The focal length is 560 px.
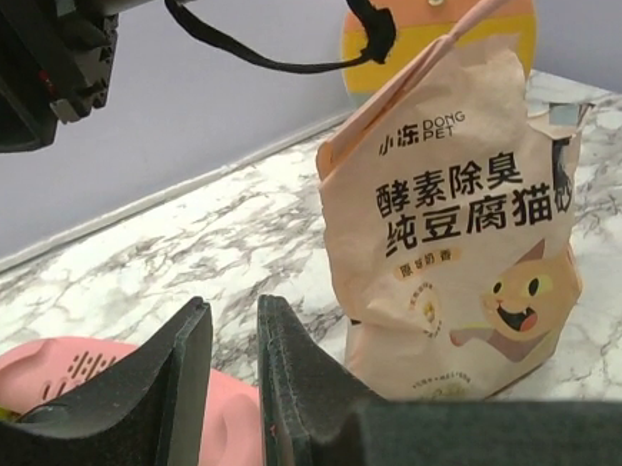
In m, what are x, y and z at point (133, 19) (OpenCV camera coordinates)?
(-0.220, -0.265, 0.678)

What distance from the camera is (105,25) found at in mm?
177

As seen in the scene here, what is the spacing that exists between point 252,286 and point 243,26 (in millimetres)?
376

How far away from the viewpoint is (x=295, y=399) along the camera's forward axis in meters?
0.079

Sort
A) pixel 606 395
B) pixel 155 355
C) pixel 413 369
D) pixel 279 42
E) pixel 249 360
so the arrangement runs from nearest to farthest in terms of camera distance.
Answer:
pixel 155 355, pixel 413 369, pixel 606 395, pixel 249 360, pixel 279 42

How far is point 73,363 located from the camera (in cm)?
43.0

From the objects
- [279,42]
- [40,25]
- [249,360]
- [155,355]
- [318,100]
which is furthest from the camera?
[318,100]

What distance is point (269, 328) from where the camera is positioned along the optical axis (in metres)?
0.115

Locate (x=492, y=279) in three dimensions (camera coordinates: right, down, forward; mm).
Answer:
(127, 33, 406)

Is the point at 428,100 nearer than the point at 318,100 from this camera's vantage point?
Yes

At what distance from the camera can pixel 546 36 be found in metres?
0.956

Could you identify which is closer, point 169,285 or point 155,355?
point 155,355

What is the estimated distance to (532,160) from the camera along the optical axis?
15.17 inches

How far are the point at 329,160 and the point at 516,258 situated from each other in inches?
6.34

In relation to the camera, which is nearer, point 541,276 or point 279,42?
point 541,276

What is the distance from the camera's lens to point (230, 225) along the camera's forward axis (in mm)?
712

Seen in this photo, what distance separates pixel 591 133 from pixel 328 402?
0.805 meters

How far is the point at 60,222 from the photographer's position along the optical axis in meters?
0.745

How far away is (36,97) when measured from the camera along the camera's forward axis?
17.1 cm

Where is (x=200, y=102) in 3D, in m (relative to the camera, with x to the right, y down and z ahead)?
(-0.156, -0.184, 0.781)

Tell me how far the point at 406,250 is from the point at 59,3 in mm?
282

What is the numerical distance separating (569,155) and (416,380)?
189mm

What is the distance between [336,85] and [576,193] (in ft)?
1.304
